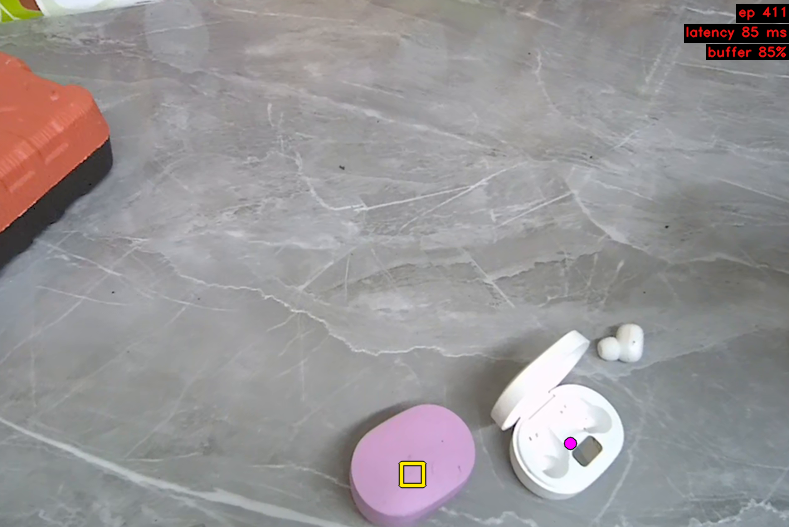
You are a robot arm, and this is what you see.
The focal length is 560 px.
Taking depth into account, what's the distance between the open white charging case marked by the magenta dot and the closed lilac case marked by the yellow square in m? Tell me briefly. Close to 0.080 m.
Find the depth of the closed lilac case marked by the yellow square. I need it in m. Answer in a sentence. Its depth is about 0.245 m.
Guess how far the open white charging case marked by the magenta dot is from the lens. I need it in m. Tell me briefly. Estimated at 0.265 m.
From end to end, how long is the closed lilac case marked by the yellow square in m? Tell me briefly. 0.061 m or so.
